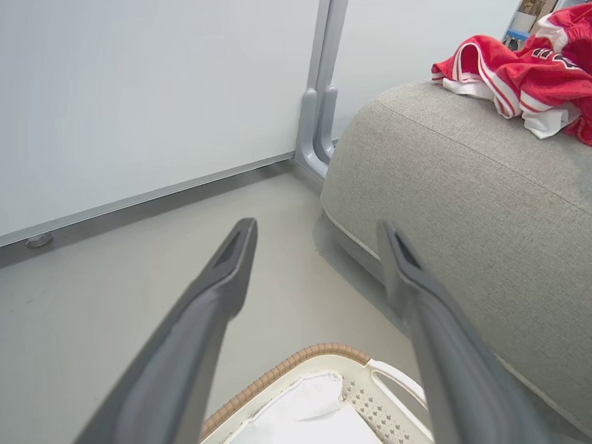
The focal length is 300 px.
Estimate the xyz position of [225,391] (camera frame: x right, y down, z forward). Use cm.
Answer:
(-8.9, 21.5, 39.2)

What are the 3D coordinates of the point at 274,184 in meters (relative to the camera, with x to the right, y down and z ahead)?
(-0.051, -0.090, 0.737)

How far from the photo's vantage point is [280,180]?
753mm

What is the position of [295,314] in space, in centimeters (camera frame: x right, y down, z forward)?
(0.0, 14.7, 48.9)

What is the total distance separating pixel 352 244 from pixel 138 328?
338 millimetres

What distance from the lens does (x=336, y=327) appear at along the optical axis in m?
0.48

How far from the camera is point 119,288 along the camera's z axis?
1.548 feet

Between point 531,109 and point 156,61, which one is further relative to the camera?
point 156,61

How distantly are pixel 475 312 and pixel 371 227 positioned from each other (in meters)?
0.17

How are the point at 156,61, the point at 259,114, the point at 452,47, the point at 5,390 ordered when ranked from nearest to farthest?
the point at 5,390
the point at 156,61
the point at 259,114
the point at 452,47

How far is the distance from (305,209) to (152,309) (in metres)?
0.36

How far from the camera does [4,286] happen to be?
439mm

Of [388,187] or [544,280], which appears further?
[388,187]

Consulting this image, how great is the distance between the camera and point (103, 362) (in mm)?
393

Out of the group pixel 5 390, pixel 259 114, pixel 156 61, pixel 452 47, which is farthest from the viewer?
pixel 452 47

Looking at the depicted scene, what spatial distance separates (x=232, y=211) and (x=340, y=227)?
0.815 feet

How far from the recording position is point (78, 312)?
0.43 meters

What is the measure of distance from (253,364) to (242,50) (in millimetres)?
488

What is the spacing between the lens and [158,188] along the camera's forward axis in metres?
0.57

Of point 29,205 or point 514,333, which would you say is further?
point 29,205

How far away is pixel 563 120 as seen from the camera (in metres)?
0.32

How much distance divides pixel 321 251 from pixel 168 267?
10.83 inches

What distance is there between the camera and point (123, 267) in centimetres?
49.9
